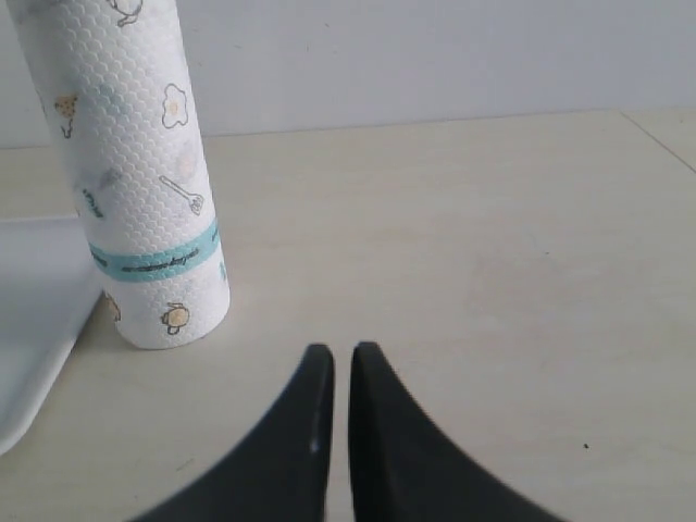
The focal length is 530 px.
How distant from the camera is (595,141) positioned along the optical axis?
0.60m

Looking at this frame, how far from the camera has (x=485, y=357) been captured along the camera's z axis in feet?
1.15

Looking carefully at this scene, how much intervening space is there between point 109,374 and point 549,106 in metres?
0.58

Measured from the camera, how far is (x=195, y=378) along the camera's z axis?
1.149 feet

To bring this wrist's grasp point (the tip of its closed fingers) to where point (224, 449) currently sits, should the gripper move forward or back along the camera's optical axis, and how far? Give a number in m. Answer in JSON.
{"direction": "forward", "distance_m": 0.186}

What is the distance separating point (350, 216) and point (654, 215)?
26.8cm

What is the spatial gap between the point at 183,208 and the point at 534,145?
1.398 ft

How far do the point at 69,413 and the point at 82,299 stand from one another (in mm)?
108

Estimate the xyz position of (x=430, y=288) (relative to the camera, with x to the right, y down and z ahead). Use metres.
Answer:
(0.064, 0.039, 0.410)

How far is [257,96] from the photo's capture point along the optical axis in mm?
651

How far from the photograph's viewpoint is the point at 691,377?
32.8cm

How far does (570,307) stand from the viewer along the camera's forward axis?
385mm

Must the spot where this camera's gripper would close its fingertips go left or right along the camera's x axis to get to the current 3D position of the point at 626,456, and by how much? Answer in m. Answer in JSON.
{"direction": "right", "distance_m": 0.150}

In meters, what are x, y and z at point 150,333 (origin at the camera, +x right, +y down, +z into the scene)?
(-0.132, 0.064, 0.363)

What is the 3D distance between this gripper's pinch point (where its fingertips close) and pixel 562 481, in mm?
215

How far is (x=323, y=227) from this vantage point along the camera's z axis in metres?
0.49

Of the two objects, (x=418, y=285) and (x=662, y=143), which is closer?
(x=418, y=285)

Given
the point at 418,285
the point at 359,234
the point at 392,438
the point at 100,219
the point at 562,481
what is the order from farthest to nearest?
the point at 359,234
the point at 418,285
the point at 100,219
the point at 562,481
the point at 392,438

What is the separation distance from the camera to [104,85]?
0.28 metres

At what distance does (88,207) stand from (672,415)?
0.36 metres

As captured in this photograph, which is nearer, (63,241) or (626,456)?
(626,456)

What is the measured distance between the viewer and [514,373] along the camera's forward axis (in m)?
0.34

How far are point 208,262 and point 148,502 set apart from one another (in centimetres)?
14.5

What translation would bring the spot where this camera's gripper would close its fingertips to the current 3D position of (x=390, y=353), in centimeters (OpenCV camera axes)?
(3.0, 4.5, 23.7)

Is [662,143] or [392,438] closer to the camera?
[392,438]

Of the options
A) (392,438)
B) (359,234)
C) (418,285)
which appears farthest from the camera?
(359,234)

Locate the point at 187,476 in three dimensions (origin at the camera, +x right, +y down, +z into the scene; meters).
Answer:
(-0.086, 0.130, 0.294)
